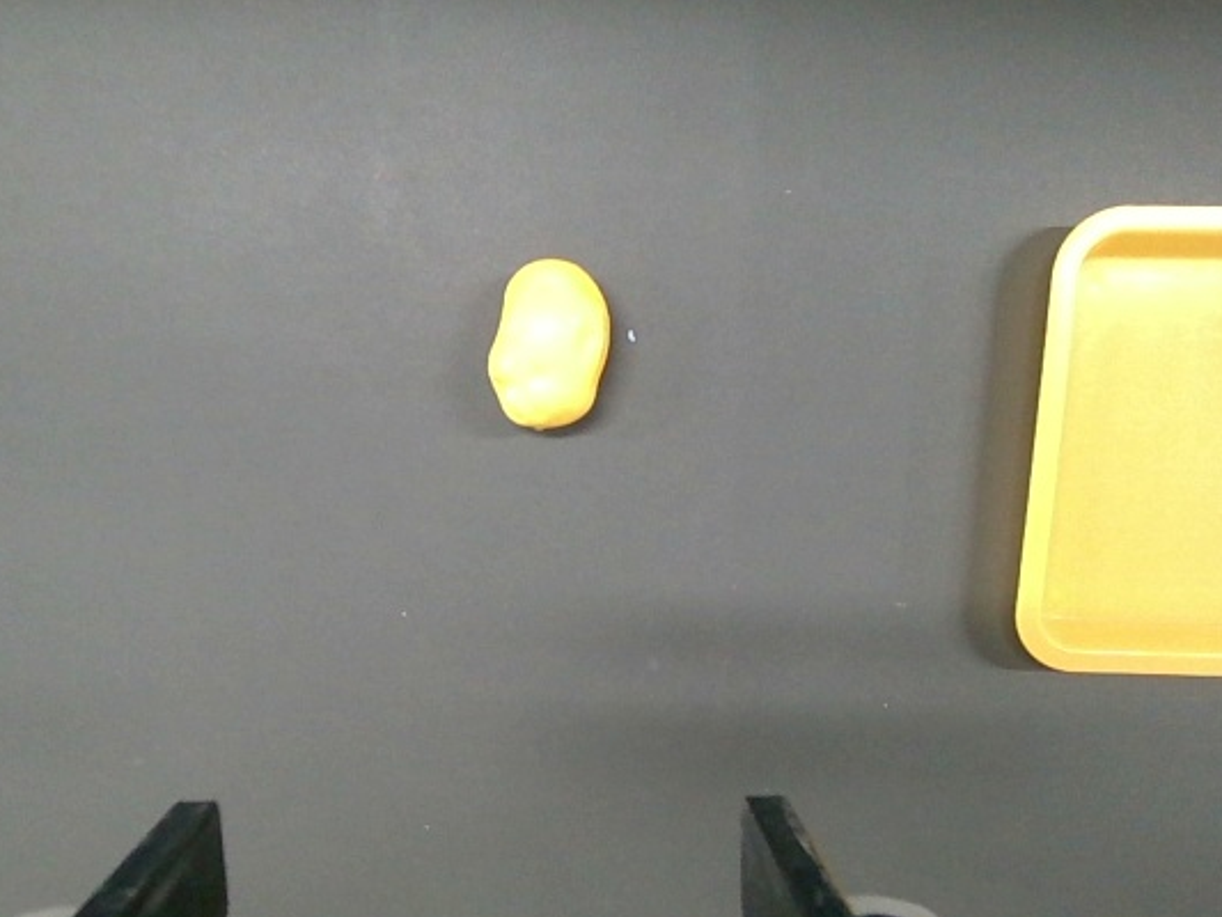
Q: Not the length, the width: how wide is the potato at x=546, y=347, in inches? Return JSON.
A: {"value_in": 2.6}
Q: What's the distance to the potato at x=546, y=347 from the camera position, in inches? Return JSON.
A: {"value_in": 19.0}
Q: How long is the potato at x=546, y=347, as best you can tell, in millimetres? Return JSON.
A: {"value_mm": 95}
